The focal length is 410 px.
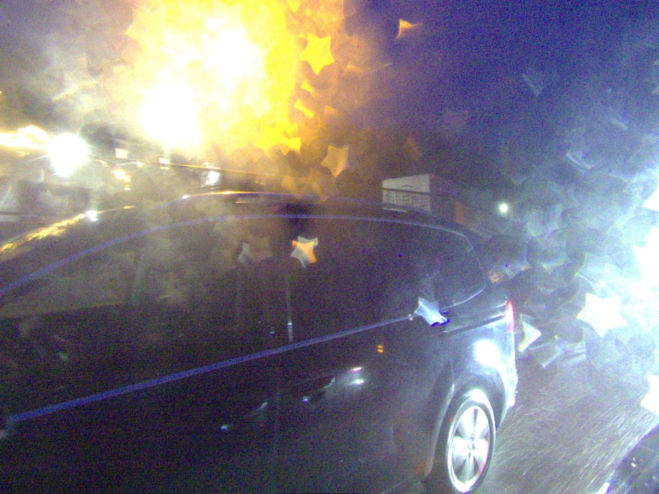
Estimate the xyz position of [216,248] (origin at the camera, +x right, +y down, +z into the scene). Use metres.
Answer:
(-0.45, 0.01, 1.62)

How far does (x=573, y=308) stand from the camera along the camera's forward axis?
9.45m

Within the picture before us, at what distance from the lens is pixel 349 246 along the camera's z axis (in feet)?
6.42

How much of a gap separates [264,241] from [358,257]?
597 millimetres

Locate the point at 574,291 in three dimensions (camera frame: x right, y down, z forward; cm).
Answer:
(734, 128, 1246)

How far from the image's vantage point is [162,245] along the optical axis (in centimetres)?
141

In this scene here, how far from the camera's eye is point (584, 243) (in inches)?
2414

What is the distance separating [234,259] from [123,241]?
58 cm

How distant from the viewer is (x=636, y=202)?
2867 cm

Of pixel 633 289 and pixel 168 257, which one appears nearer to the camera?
pixel 168 257

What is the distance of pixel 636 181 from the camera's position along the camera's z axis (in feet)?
94.0

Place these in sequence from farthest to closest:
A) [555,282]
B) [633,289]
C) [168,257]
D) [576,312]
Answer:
[555,282], [633,289], [576,312], [168,257]

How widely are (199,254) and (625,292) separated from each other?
14345 millimetres

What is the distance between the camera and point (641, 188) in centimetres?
2847

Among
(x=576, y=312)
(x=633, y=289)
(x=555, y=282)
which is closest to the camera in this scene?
(x=576, y=312)

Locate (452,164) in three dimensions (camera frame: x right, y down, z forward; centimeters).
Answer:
(2180, -1422, 7297)

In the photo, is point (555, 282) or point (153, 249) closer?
point (153, 249)

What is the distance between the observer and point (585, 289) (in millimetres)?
13082

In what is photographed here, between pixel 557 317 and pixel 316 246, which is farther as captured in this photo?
pixel 557 317

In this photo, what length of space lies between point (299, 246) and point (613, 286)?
52.1 feet

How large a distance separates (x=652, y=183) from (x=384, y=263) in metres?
33.8

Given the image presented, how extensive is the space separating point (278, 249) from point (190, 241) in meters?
0.38

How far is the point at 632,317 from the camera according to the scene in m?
8.73
